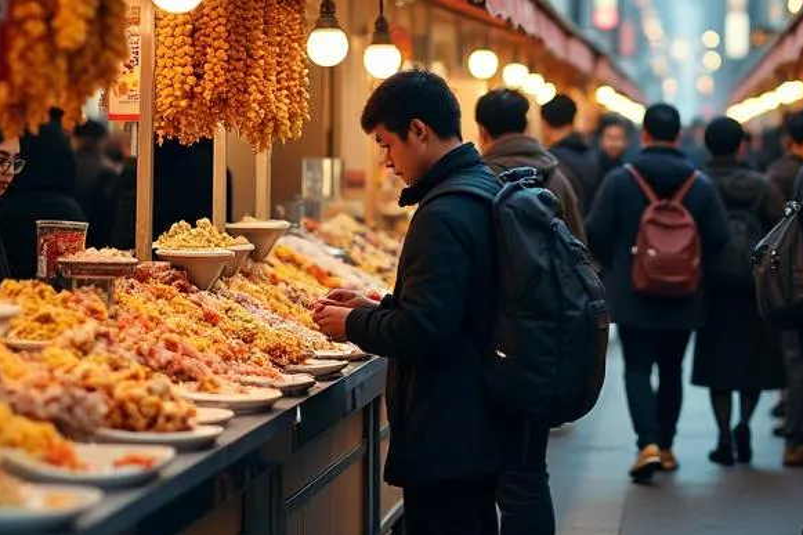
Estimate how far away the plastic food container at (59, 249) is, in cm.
684.8
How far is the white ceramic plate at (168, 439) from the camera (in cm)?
499.6
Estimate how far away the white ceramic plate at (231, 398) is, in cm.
573.8
